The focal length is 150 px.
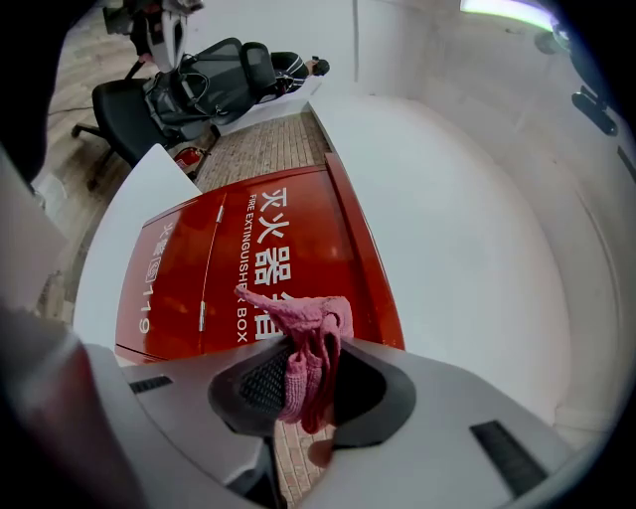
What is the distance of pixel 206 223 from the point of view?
0.222 metres

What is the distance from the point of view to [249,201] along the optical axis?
8.97 inches

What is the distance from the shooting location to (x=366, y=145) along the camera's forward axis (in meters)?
0.863

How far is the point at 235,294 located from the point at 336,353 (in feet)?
0.432

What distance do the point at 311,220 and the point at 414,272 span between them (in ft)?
1.583

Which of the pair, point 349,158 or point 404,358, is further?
point 349,158

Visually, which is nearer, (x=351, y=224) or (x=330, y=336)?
(x=330, y=336)

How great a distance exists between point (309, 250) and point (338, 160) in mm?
188

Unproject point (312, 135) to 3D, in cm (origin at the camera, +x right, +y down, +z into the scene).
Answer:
(-1.7, -125.1, 123.6)

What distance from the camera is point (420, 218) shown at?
1.943 ft

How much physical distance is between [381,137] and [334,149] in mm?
414

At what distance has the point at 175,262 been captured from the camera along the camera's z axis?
0.640 feet

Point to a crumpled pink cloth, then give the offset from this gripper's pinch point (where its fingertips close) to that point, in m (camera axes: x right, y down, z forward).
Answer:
(303, 343), offset (0.000, -0.001, -0.018)

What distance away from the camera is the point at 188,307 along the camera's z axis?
0.161m

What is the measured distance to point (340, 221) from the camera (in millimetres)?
184

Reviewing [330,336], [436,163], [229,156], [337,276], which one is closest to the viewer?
[330,336]

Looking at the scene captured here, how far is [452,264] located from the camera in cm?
48.5

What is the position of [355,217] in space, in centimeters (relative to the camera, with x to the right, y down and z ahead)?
(5.0, -5.4, 17.5)
